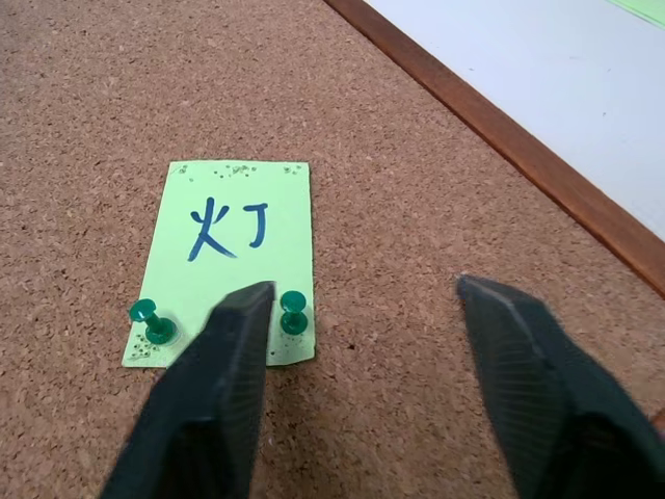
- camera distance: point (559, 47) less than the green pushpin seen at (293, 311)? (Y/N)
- N.
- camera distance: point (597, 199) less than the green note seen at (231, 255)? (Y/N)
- N.
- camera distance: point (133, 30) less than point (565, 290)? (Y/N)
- N.
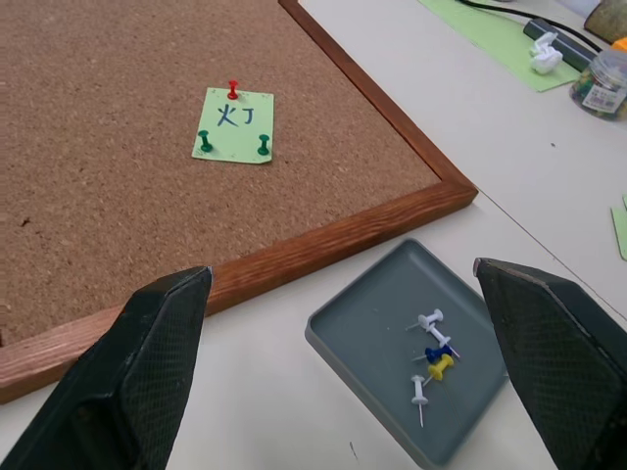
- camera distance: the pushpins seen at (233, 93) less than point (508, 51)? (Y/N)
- Y.
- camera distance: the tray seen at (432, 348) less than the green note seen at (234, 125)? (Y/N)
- Y.
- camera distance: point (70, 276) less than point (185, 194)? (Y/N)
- Y.
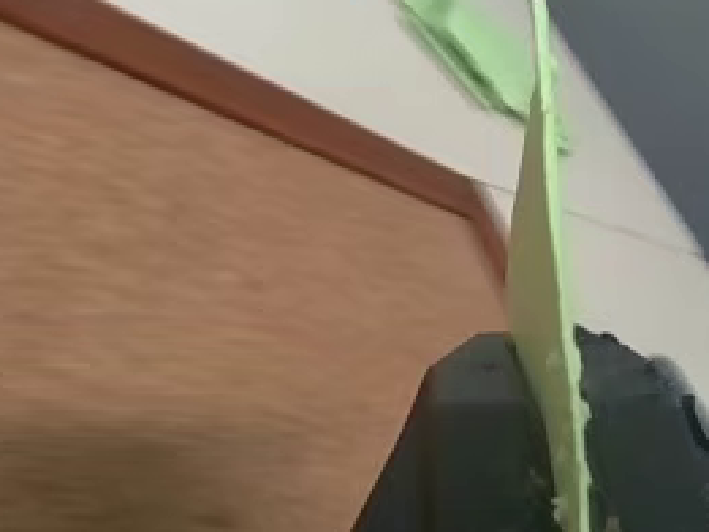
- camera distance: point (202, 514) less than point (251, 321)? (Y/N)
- Y.
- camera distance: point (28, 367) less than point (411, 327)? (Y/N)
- Y.
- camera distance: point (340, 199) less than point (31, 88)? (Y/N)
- N.
